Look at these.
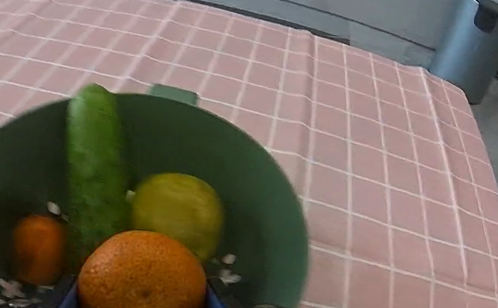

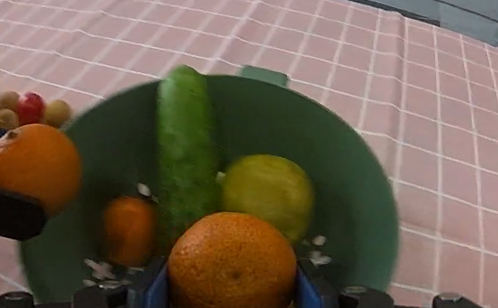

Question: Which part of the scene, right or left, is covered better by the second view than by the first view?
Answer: Left

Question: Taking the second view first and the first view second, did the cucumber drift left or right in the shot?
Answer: Left

